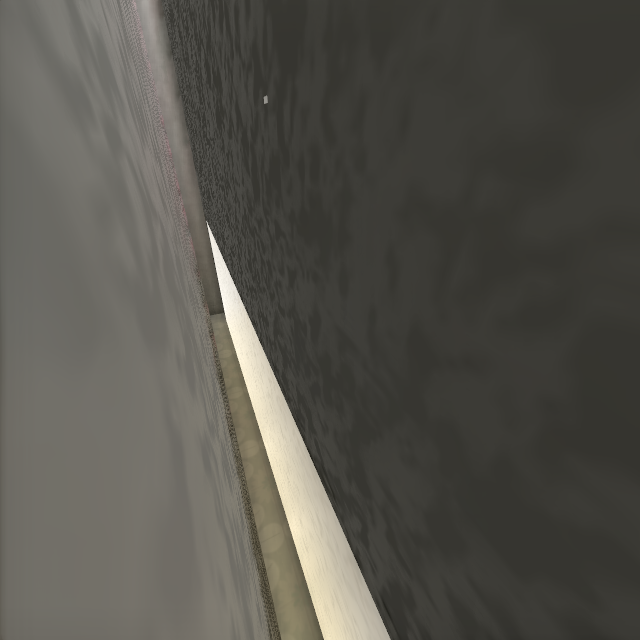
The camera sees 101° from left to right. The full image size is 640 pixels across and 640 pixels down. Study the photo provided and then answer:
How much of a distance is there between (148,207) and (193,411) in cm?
7.8

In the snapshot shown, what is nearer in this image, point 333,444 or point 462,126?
point 462,126

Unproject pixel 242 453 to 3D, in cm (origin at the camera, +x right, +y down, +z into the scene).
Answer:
(-32.0, 55.1, 109.1)

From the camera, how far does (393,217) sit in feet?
0.407

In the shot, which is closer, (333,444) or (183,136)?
(333,444)

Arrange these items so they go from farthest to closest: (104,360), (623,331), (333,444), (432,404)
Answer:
(333,444), (432,404), (623,331), (104,360)

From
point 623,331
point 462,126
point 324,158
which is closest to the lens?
point 623,331

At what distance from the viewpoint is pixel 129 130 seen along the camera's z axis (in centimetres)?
9.7

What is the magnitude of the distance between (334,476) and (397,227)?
0.920ft

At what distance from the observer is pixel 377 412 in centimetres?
17.7

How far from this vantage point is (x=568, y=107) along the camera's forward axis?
6.3 centimetres

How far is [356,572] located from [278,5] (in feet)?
1.706

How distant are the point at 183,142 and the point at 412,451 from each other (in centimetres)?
177.9

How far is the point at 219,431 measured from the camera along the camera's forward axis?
199mm

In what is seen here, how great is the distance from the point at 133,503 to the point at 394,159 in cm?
13.6

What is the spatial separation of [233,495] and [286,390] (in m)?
0.252

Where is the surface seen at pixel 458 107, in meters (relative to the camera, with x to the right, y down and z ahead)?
(0.045, -0.069, 0.086)

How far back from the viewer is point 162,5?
3.695 feet

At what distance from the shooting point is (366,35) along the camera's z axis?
0.115 metres

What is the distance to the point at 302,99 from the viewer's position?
18.0 cm

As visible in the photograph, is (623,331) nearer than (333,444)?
Yes

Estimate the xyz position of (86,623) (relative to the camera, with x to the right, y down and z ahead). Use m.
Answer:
(-0.017, 0.022, 0.020)

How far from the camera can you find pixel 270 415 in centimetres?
71.6
